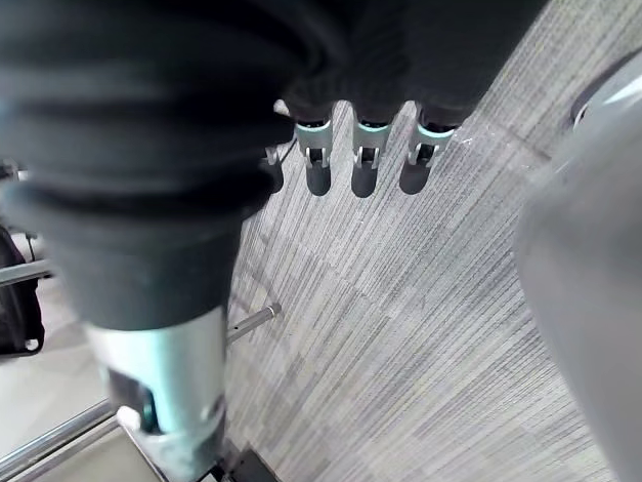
At what distance from the camera does the spot at (490, 91) appear? 47.4 centimetres
At what distance from the camera does the spot at (56, 243) appear? 5.2 centimetres
At what distance from the camera does the spot at (301, 116) appear? 10.3 centimetres
At what distance from the camera does the spot at (502, 165) appear? 49.4 centimetres
At what distance from the camera does the spot at (249, 255) appear? 86.9 centimetres
At what distance from the camera does the spot at (529, 323) appear? 53.7 centimetres
Need depth of the spot at (395, 86) from the camera. 7.6 centimetres
